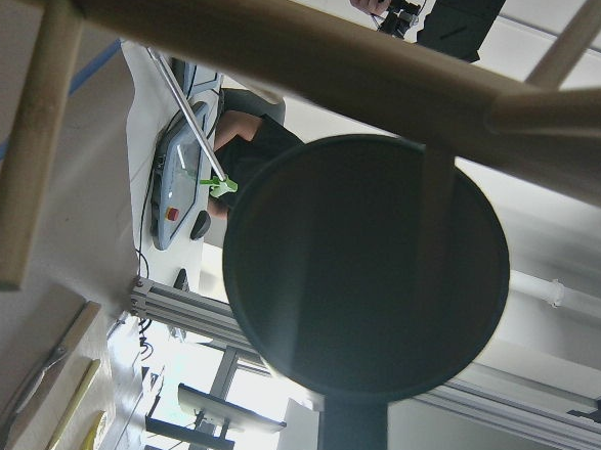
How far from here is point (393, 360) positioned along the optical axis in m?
0.150

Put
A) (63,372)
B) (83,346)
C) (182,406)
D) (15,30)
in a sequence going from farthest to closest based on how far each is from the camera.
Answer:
(182,406) > (83,346) > (63,372) > (15,30)

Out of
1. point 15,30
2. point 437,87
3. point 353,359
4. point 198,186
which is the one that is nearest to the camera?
point 437,87

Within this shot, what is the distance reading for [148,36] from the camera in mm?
138

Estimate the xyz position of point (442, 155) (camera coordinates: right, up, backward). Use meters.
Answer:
(0.043, 0.021, -0.142)

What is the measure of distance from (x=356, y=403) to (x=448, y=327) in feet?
0.134

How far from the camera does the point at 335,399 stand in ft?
0.421

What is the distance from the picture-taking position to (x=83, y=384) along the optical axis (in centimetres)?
56.0

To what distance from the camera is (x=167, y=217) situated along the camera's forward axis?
3.331ft

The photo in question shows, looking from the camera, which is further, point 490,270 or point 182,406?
point 182,406

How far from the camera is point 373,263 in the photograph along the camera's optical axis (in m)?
0.160

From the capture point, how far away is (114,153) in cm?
48.5

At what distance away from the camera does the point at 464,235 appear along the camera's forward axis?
146mm

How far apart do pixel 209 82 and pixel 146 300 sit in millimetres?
522

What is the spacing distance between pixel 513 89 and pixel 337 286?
0.081 meters

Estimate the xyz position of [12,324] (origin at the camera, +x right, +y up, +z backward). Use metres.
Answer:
(-0.238, -0.083, -0.398)

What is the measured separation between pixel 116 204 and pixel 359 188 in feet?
1.442

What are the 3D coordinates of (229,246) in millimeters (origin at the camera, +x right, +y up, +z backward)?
(-22, -7, -147)

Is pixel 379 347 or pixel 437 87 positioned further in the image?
pixel 379 347

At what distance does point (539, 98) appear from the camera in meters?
0.118

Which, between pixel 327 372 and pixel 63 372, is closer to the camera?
pixel 327 372

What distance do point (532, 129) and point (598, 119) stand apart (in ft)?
0.069

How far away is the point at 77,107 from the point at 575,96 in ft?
1.225
